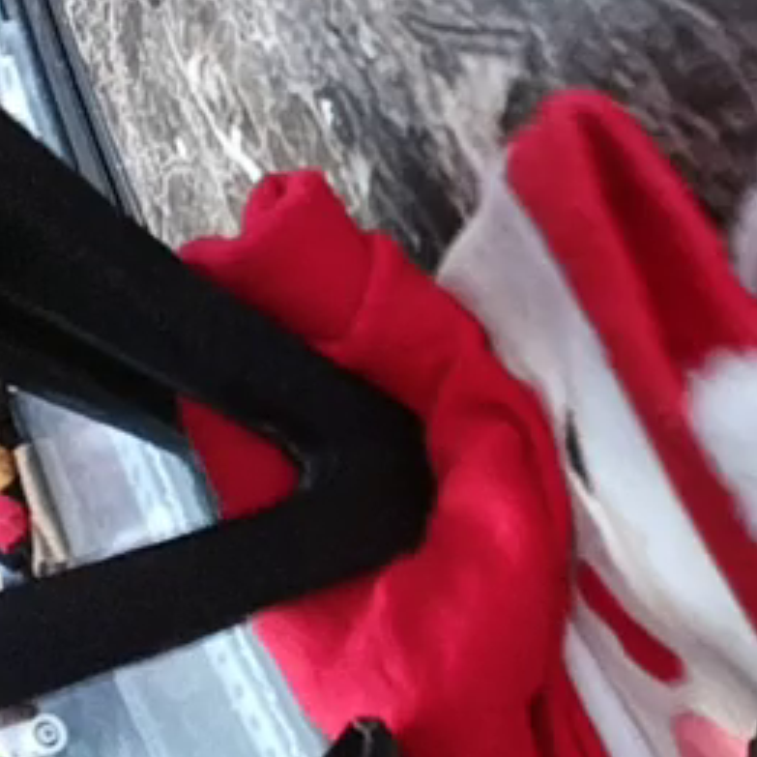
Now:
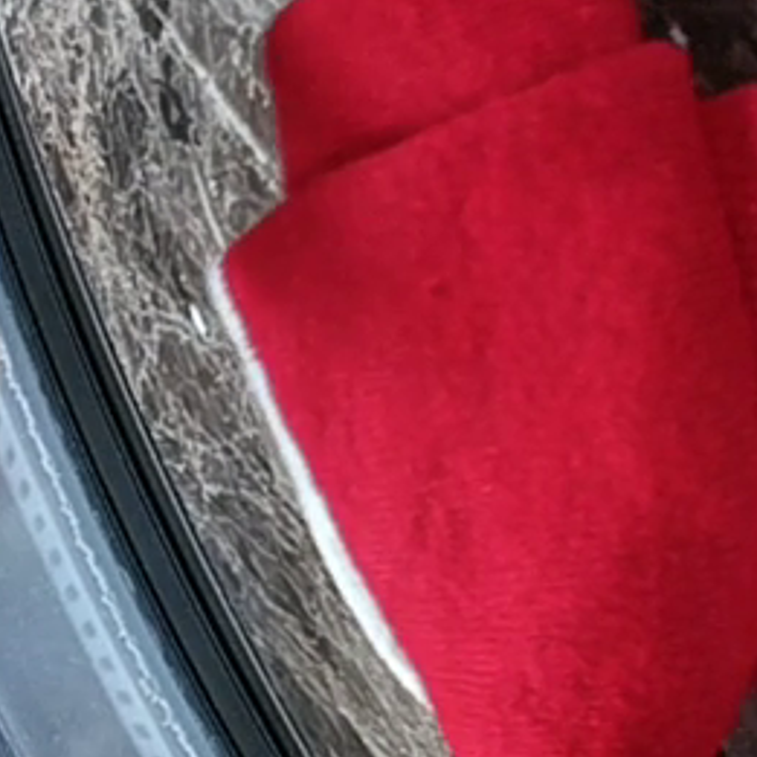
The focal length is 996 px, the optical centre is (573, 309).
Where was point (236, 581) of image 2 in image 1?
hidden
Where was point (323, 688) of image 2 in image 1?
hidden
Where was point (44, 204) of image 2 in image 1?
[104, 142]
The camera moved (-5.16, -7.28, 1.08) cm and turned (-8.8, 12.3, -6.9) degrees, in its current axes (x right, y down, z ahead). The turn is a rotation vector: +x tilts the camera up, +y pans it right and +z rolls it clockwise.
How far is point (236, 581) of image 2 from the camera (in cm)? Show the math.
Same point in image 1: hidden, so can't triangulate
Estimated depth: about 17.0 cm
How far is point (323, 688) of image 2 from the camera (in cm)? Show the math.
Same point in image 1: hidden, so can't triangulate
Estimated depth: about 16.0 cm
